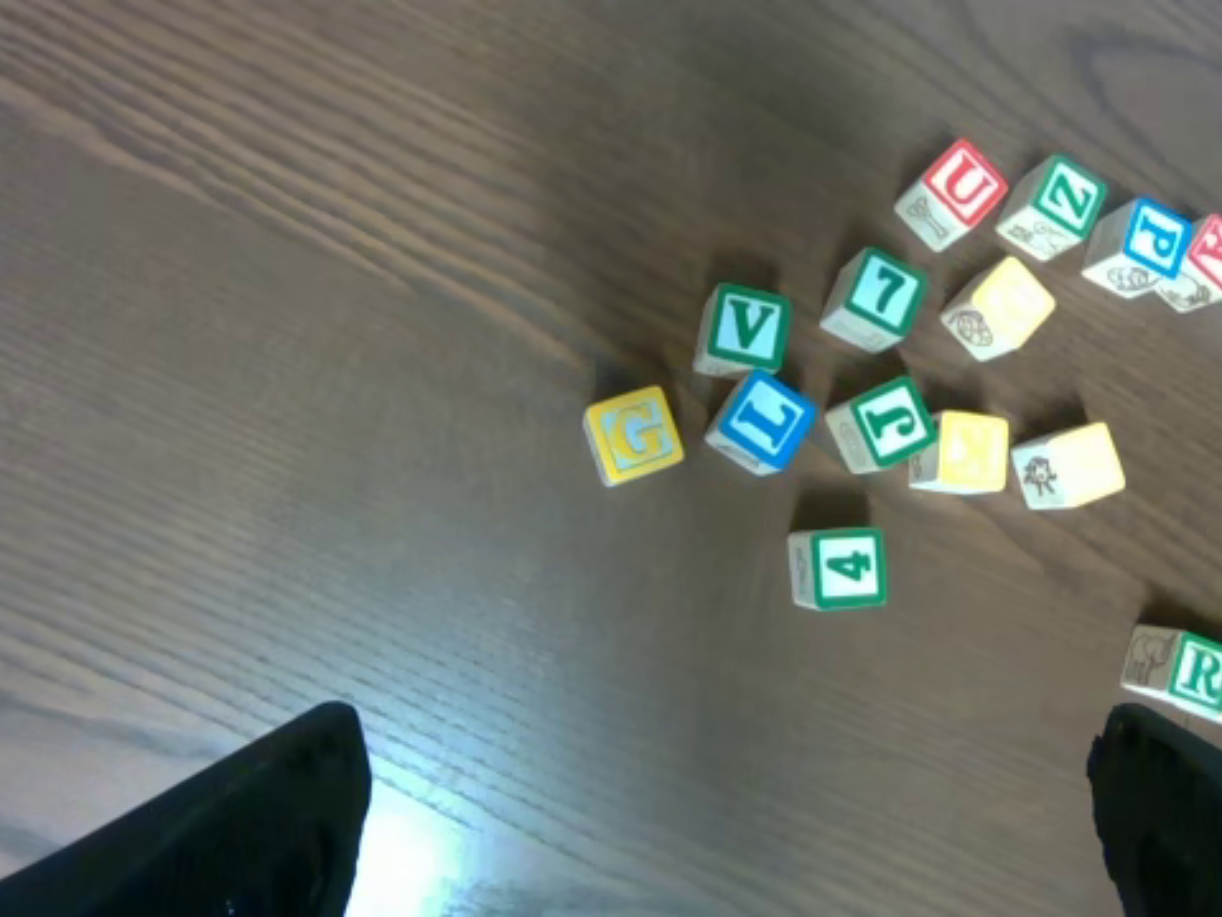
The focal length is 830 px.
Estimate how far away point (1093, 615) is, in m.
0.378
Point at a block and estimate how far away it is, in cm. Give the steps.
Pixel: (958, 192)
Opposite edges: (927, 173), (978, 223)
Size in pixels = sqrt((978 - 927)^2 + (223 - 173)^2) = 71 px
True size: about 3.0 cm
Depth = focal length * true size / size in pixels = 830 * 3.0 / 71 = 35.1 cm
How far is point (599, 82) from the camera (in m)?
0.353
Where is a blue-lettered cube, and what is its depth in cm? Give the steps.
Pixel: (765, 416)
Opposite edges: (737, 463), (786, 389)
Size in pixels = sqrt((786 - 737)^2 + (463 - 389)^2) = 89 px
True size: about 3.5 cm
Depth = focal length * true size / size in pixels = 830 * 3.5 / 89 = 32.6 cm
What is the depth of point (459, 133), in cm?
33.8
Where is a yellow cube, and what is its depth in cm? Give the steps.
Pixel: (991, 317)
Opposite edges: (964, 346), (1033, 277)
Size in pixels = sqrt((1033 - 964)^2 + (346 - 277)^2) = 98 px
True size: about 4.0 cm
Depth = focal length * true size / size in pixels = 830 * 4.0 / 98 = 33.9 cm
